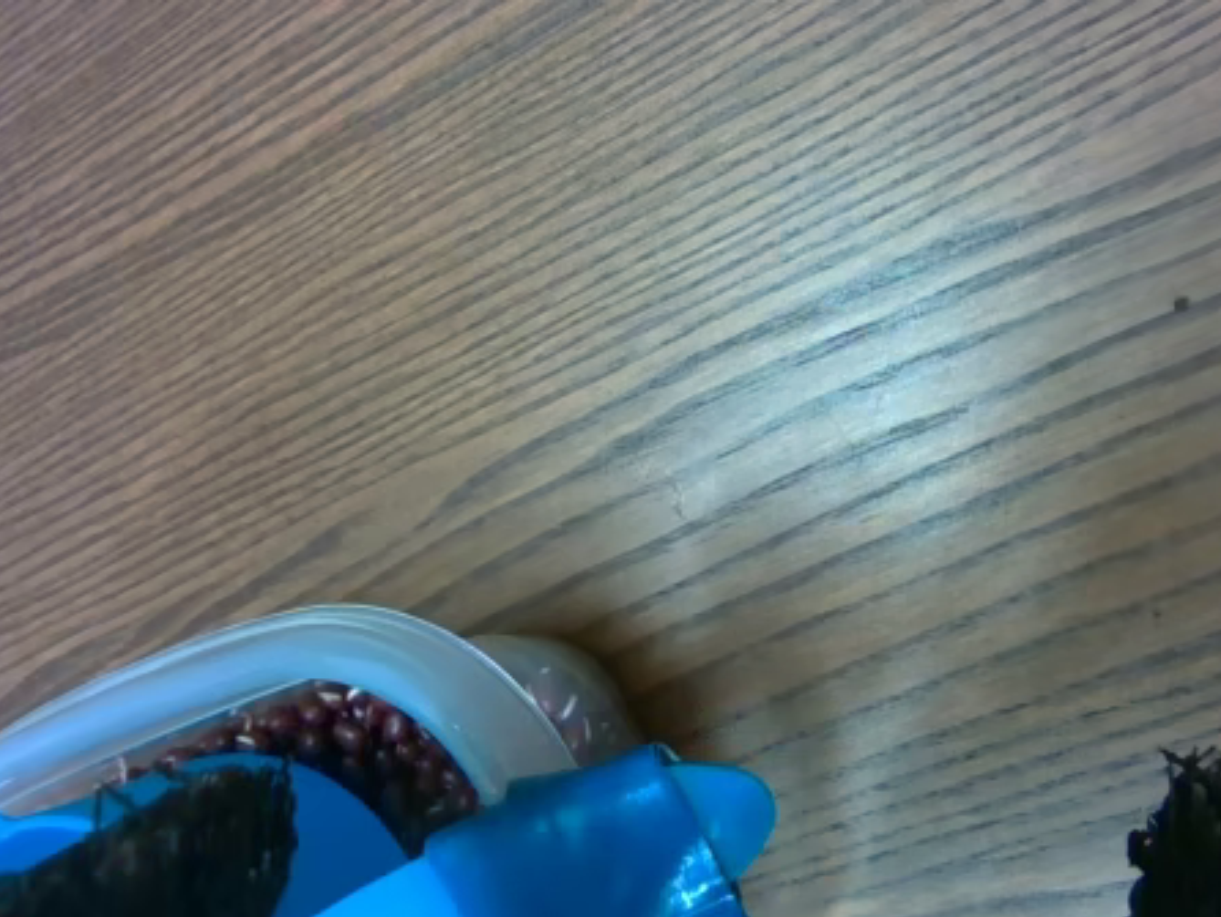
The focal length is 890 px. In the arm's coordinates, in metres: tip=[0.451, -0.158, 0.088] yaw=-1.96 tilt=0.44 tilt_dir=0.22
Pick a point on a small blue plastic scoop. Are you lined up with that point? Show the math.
Small blue plastic scoop: at (576, 885)
Where the gripper would land: (762, 759)
Error right in the picture ≈ -0.022 m
Error up in the picture ≈ -0.017 m
Picture right, in the arm's axes = (cos(yaw), sin(yaw)) = (cos(-1.96), sin(-1.96)) = (-0.379, -0.925)
Picture up, in the arm's axes = (-sin(yaw), cos(yaw)) = (0.925, -0.379)
Move = error right * picture right + error up * picture up = -0.022 * (-0.379, -0.925) + (-0.017) * (0.925, -0.379) = (-0.007, 0.027) m
Target = tip + move = (0.451, -0.158) + (-0.007, 0.027) = (0.444, -0.131) m
Distance to move = sqrt((-0.007)^2 + 0.027^2) = 0.028 m
Lined up (within 0.02 m)? 0.028 >= 0.02, so no
